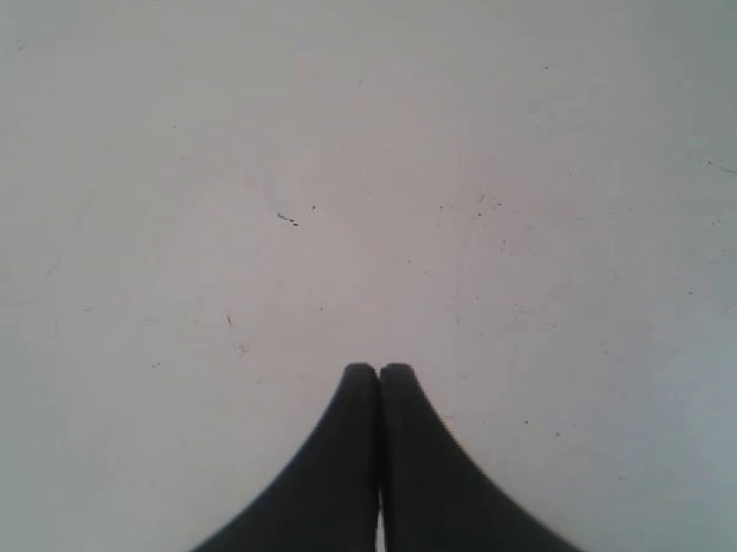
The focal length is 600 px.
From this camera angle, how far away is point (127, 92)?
14.84 inches

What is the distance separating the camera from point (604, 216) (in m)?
0.328

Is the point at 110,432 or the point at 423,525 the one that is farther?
the point at 110,432

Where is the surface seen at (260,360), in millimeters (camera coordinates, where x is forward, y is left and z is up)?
(256, 45, -36)

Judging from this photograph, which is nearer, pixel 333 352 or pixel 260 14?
pixel 333 352

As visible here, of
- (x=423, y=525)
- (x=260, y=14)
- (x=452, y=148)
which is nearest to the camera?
(x=423, y=525)

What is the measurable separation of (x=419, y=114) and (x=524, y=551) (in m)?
0.345

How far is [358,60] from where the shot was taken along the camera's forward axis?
419mm

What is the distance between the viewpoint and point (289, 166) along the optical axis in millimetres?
339

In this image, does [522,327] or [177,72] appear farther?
[177,72]

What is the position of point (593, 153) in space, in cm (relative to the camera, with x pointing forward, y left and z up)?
(36.4, -13.7, 7.5)

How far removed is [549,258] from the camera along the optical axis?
0.999 ft

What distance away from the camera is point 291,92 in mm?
388

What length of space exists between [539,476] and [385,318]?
0.090 metres

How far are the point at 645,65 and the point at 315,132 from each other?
0.257 m

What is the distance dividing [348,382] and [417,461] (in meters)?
0.025

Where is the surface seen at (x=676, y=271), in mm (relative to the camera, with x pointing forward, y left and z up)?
(303, -154, 2)

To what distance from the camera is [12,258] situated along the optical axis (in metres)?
0.284

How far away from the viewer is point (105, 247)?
29.2cm

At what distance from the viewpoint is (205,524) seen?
0.706ft

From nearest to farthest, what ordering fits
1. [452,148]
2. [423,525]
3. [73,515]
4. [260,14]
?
[423,525], [73,515], [452,148], [260,14]

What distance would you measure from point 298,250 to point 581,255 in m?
0.143

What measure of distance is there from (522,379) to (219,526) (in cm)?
13.2
